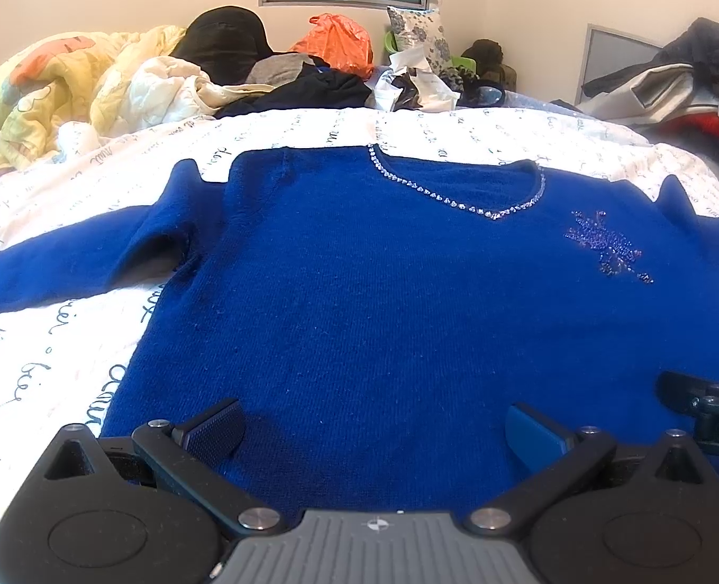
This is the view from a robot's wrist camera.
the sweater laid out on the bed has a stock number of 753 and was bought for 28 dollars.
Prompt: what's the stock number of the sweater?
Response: the sweater's stock number is 753.

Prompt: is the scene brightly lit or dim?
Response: brightly lit

Prompt: How far does the camera sit from point (447, 21)? Round it.
Response: 223 cm

Prompt: i need the depth for point (260, 291)
Round it.
Response: 20 cm

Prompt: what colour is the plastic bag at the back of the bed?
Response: the plastic bag is orange.

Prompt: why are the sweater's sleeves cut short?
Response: they aren't, the sweater has long sleeves.

Prompt: Is it the royal-blue knit sweater seen at (382, 296) or point (608, 20) that's farther from the camera?
Response: point (608, 20)

Prompt: Answer this for the image: the orange bag seen at (337, 42) closer to the camera than the rhinestone neckline seen at (460, 206)?
Response: no

